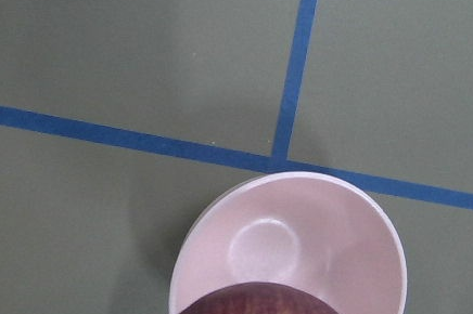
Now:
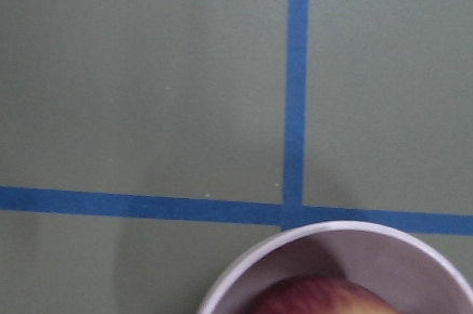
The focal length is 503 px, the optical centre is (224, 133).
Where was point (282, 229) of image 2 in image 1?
[267, 173]
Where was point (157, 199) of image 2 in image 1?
[175, 141]
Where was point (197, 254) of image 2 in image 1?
[200, 187]
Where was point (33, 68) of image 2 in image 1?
[87, 24]
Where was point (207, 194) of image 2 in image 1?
[214, 142]
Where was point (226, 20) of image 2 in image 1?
[247, 3]
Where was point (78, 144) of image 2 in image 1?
[118, 90]
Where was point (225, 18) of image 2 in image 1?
[247, 2]
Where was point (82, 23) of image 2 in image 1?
out of view
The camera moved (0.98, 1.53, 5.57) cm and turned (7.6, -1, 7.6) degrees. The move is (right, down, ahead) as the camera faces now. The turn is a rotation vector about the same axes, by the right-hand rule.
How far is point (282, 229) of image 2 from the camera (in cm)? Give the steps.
Same point in image 1: (267, 173)
Lens distortion: small
With the camera's turn undone = (267, 173) rotated by (-7.6, 1, -7.6) degrees = (286, 234)
Shift in y = 234 - 229 = 5 px, too small to triangulate
Depth: about 22.9 cm
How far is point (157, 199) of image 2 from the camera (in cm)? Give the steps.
Same point in image 1: (175, 141)
Lens distortion: small
With the camera's turn undone = (175, 141) rotated by (-7.6, 1, -7.6) degrees = (189, 214)
Shift in x = 189 - 157 = 32 px
Pixels from centre = 189 - 224 = -35 px
Depth = (focal length * move right - pixels from centre * move ahead) / shift = (503 * 0.98 - (-35) * 5.57) / 32 = (492.94 - (-194.95)) / 32 = 687.89 / 32 = 21.5 cm
